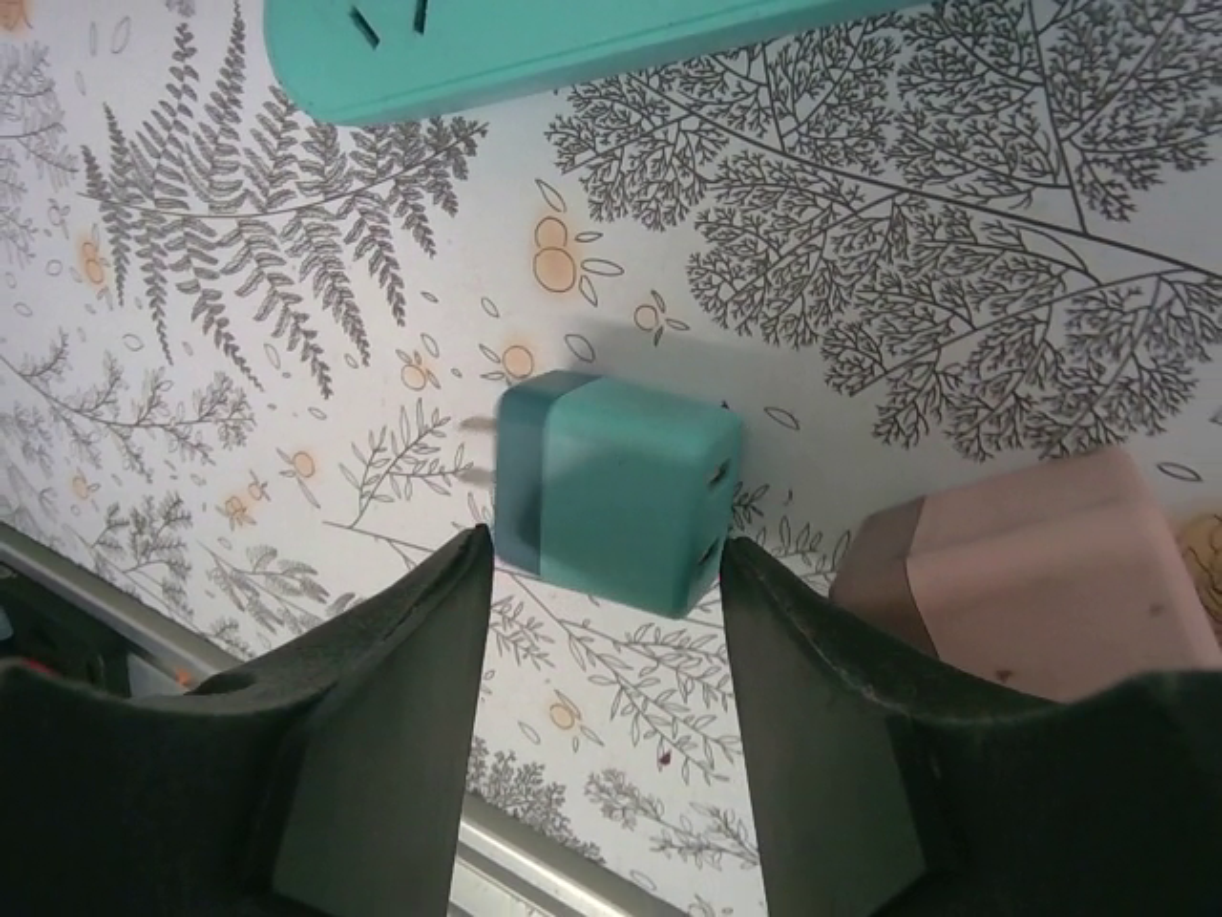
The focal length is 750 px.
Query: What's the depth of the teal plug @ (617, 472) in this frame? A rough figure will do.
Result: I'd estimate 6 inches.
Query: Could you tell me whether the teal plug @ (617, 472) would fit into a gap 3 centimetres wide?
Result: no
